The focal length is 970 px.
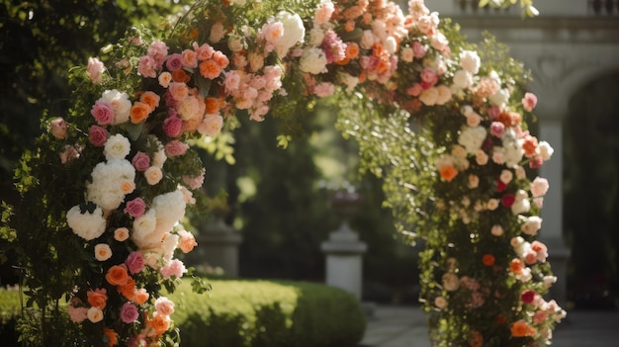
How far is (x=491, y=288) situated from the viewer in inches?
262

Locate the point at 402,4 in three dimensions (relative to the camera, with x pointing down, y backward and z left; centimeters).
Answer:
(-213, -1222, -117)

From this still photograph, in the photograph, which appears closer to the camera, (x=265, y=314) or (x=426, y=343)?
(x=265, y=314)

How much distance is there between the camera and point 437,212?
22.8ft

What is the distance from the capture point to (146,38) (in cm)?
507

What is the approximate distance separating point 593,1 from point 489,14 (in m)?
1.75

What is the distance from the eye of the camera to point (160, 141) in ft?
16.0

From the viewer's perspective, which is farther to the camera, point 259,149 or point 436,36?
point 259,149

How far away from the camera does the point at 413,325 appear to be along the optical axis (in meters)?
13.8

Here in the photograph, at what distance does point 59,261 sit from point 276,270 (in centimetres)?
1559

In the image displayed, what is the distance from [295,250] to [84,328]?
1523 cm

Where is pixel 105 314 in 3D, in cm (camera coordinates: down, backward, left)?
(68, -468, 98)

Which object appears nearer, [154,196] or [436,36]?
[154,196]

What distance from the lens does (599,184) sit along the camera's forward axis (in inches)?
667

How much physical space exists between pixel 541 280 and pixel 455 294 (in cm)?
62

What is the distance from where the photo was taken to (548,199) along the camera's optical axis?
1452 centimetres

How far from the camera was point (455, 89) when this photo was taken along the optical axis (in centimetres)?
638

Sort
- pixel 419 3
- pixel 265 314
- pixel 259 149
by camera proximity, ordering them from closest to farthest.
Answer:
pixel 419 3 → pixel 265 314 → pixel 259 149

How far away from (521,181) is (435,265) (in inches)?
36.8

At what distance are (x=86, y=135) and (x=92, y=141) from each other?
141mm

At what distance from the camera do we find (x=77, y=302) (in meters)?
4.64

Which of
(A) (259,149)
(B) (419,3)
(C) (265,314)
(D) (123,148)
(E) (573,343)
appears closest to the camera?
(D) (123,148)

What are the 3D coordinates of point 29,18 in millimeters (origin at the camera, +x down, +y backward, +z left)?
(-1388, -8688, 2506)
